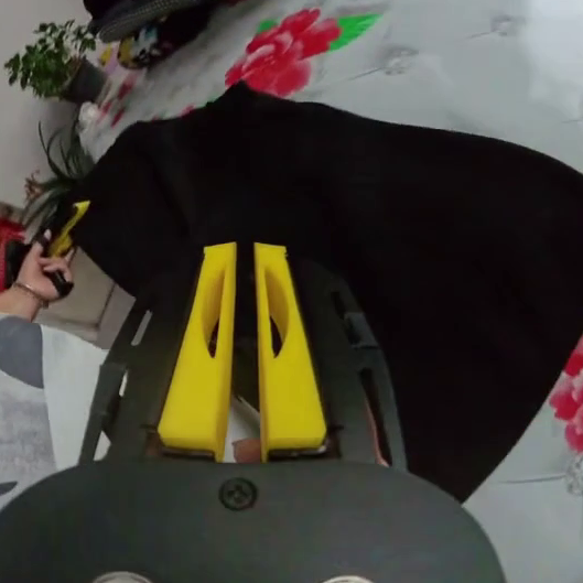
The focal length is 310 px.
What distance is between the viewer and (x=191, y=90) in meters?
0.547

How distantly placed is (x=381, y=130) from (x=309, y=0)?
36.2cm

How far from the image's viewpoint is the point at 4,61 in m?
0.874

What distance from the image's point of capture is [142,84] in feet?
2.526

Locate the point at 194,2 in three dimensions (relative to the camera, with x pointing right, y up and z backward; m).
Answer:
(-0.207, 0.718, -0.533)

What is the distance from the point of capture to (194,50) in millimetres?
591

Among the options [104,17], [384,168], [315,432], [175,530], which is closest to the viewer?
[175,530]

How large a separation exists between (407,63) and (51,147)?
6.358ft

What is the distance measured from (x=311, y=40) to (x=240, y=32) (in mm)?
239

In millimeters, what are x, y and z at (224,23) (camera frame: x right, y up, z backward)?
(-127, 615, -536)

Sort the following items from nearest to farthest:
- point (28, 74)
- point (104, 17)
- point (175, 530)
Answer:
point (175, 530) → point (104, 17) → point (28, 74)

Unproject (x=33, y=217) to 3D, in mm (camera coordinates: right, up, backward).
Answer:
(-1644, 444, -1496)

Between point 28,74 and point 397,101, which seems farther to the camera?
point 28,74

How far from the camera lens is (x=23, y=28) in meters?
0.830

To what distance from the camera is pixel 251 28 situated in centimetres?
46.0

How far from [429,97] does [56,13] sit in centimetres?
199.0

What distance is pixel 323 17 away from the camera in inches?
13.90

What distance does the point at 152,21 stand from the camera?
0.574 metres

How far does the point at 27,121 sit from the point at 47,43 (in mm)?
618

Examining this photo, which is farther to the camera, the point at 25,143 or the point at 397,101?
the point at 25,143

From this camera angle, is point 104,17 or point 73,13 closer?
point 104,17

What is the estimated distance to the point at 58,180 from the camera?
4.651 feet

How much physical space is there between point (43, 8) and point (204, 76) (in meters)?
1.551
